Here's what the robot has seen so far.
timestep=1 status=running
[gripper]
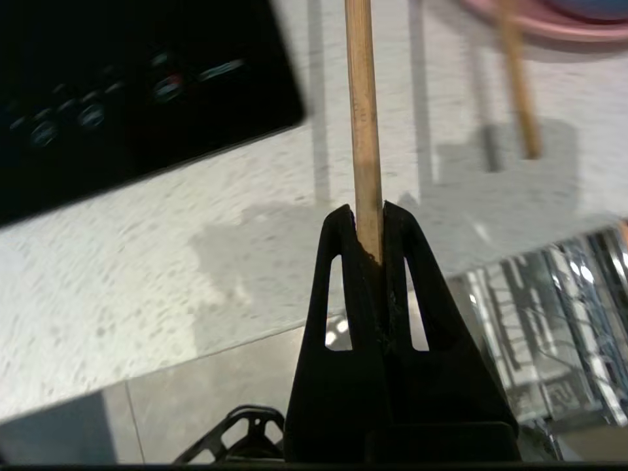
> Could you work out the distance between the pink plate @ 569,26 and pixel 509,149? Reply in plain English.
approx 6.4 cm
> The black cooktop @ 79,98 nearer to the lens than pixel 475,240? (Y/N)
N
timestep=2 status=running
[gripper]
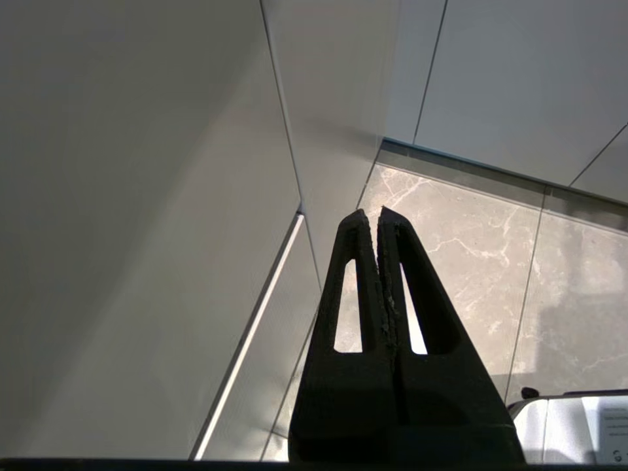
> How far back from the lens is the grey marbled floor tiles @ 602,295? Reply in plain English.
Around 84.1 cm.
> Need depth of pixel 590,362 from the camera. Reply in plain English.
Around 79.7 cm.
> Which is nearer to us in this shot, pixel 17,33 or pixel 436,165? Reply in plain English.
Pixel 17,33 is closer to the camera.
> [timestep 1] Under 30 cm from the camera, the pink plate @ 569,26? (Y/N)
Y
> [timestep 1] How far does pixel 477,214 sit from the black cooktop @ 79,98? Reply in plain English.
I'd say 22.9 cm.
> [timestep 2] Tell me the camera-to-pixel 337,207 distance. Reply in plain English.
Roughly 62.1 cm from the viewpoint.
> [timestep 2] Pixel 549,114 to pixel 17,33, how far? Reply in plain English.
~75.2 cm
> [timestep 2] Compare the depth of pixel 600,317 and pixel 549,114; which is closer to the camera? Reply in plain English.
Pixel 549,114 is closer.
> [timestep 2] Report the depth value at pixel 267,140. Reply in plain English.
The camera is 30.5 cm from pixel 267,140.
